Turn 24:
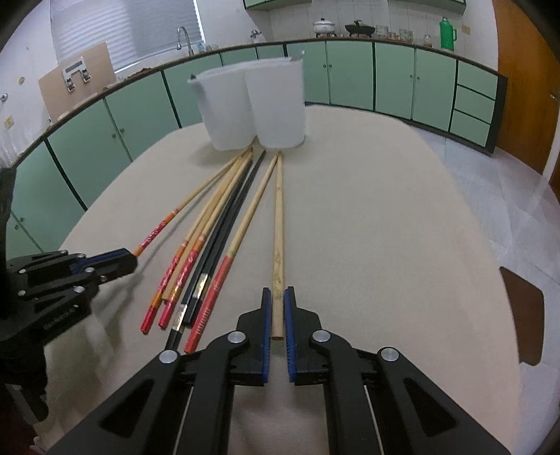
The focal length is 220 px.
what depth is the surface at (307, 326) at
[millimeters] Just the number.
85
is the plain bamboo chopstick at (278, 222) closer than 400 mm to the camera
yes
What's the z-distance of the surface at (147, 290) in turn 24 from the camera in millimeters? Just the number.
157
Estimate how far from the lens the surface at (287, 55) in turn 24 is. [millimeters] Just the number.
1840
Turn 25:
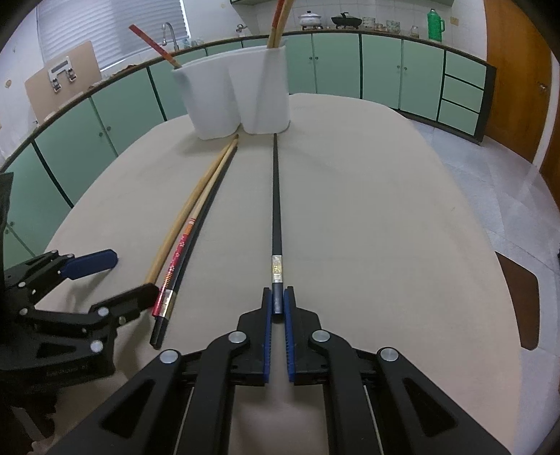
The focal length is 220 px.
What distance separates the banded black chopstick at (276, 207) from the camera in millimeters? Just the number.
176
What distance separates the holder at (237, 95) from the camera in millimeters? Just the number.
248
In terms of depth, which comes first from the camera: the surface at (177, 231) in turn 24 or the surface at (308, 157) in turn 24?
surface at (177, 231) in turn 24
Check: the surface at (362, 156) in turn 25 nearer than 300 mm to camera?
yes
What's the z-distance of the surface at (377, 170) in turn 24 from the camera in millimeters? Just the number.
230
